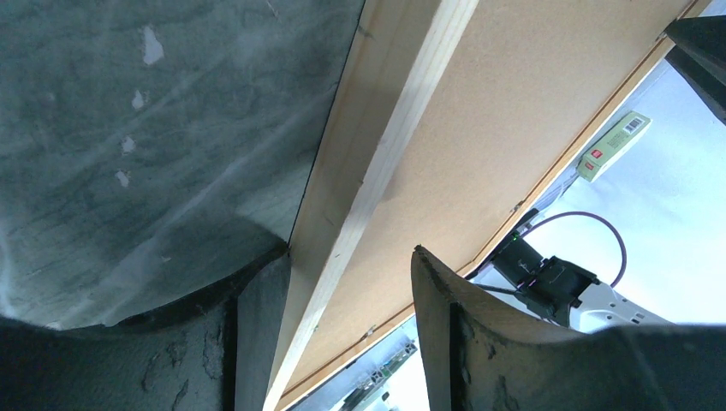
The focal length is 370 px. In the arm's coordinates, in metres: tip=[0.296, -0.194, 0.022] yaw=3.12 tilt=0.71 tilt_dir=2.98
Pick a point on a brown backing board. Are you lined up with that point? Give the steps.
Brown backing board: at (543, 60)
Spot straight below the gripper: (325, 227)
Gap right in the picture ≈ 0.118 m
Gap up in the picture ≈ 0.033 m
Picture right, in the arm's axes = (cos(yaw), sin(yaw)) = (cos(3.12), sin(3.12)) = (-1.000, 0.022)
Picture up, in the arm's axes = (-sin(yaw), cos(yaw)) = (-0.022, -1.000)
Move = gap right × picture right + gap up × picture up = 0.118 × (-1.000, 0.022) + 0.033 × (-0.022, -1.000) = (-0.119, -0.030) m
Goal = tip + move = (0.296, -0.194) + (-0.119, -0.030) = (0.177, -0.224) m
Distance to move = √((-0.119)² + (-0.030)²) = 0.123 m
Lined up (within 0.02 m)? 0.123 ≥ 0.02, so no
